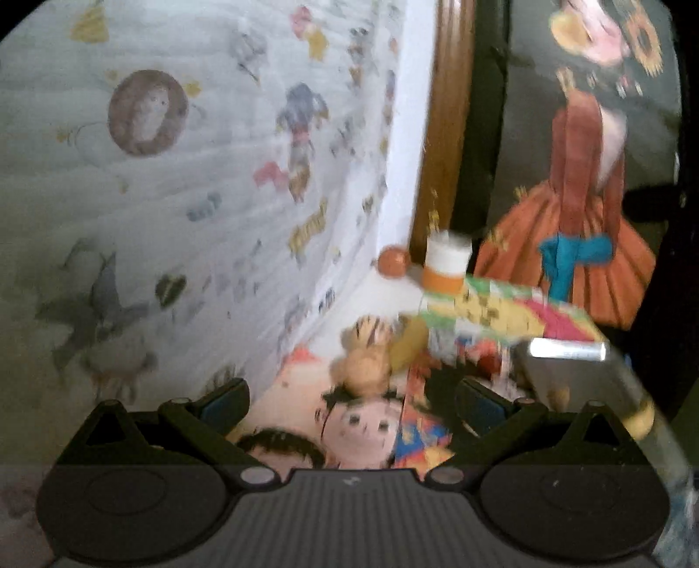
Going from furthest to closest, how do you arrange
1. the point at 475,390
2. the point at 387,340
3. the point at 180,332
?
the point at 387,340, the point at 180,332, the point at 475,390

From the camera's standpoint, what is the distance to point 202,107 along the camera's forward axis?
11.0cm

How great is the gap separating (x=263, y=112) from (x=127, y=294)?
0.391 feet

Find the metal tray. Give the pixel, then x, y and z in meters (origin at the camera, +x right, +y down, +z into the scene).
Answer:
(568, 372), at (0.307, 0.099, 0.379)

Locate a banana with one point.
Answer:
(640, 420)

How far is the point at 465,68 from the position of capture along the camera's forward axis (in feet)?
1.61

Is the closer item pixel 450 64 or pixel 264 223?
pixel 264 223

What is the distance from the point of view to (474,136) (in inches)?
28.51

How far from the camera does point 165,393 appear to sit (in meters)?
0.14

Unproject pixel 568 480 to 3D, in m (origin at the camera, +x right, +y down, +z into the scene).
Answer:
(0.044, 0.037, 0.048)

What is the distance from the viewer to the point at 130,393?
0.12m

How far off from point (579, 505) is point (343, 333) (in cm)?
38.7

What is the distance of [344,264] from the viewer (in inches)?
15.56

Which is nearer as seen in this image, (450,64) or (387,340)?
(387,340)

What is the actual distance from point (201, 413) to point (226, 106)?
5.21 inches

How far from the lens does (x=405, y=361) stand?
1.147ft

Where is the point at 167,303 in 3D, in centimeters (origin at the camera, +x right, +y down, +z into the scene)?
(-8.3, 0.0, 12.8)

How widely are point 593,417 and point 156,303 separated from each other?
167 mm

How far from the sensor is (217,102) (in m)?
0.12
